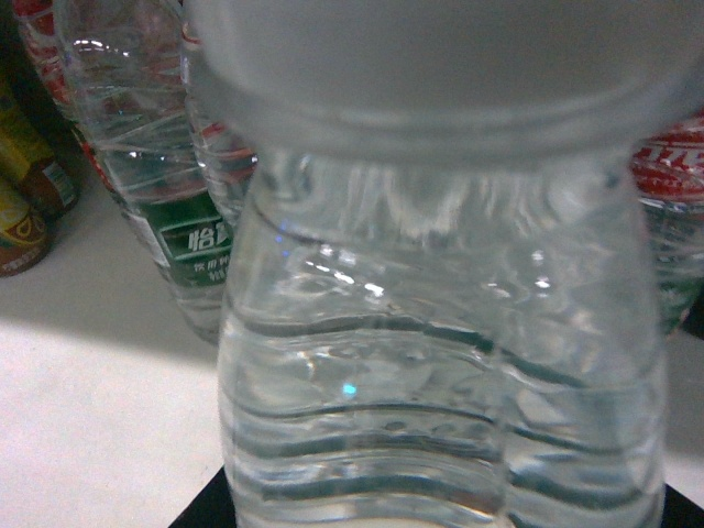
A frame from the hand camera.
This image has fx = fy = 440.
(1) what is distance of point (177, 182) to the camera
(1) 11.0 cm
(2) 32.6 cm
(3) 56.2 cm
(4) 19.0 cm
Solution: (4)
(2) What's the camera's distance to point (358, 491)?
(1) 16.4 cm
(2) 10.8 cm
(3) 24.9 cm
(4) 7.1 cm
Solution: (2)
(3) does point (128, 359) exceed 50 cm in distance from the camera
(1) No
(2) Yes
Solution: (1)
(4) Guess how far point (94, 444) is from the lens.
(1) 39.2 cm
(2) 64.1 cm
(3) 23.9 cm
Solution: (3)
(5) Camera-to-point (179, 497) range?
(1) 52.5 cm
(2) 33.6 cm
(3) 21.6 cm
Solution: (3)
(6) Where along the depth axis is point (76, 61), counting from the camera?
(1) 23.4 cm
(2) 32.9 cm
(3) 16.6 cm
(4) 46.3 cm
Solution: (3)
